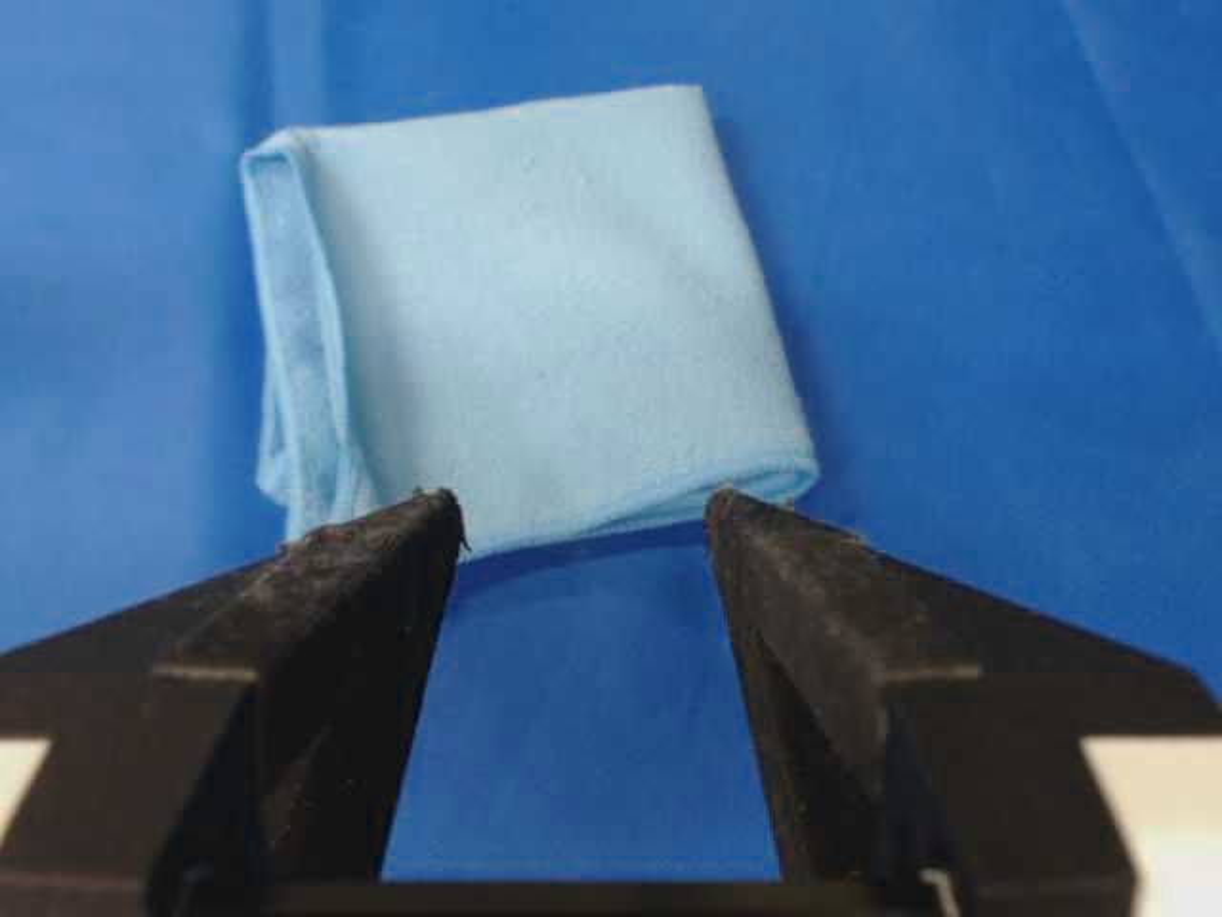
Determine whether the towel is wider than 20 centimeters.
No.
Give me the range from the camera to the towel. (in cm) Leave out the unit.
35.1
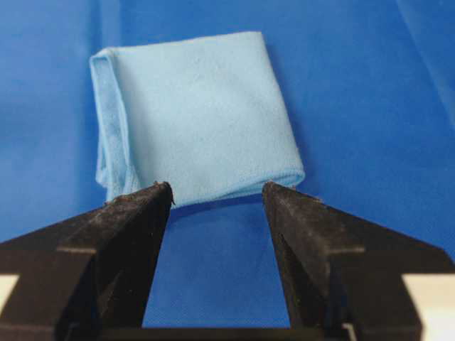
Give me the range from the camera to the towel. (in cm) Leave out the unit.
35.2
